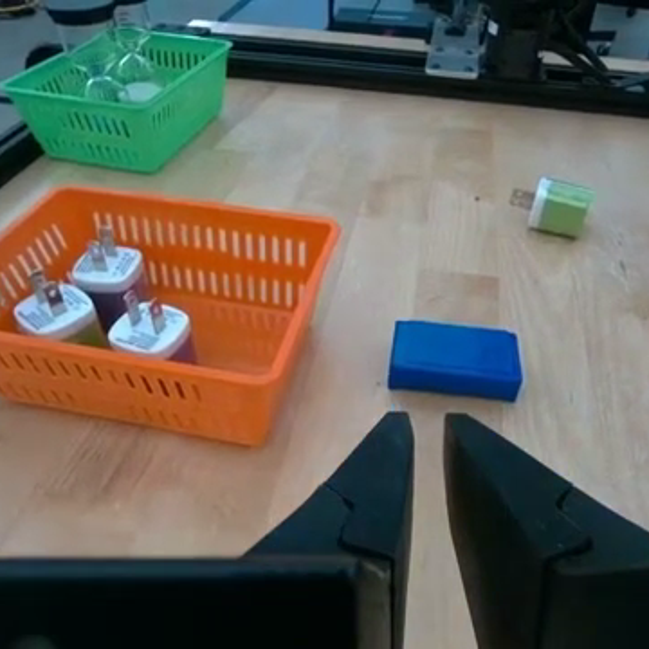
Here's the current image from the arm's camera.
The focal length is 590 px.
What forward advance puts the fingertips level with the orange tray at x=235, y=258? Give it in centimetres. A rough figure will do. 20 centimetres.
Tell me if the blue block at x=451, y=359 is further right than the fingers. Yes.
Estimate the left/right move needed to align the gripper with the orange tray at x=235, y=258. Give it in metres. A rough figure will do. Left by 0.08 metres.
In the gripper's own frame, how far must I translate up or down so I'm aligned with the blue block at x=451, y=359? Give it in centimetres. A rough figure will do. Down by 5 centimetres.
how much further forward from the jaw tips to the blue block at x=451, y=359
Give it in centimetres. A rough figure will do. 16 centimetres.
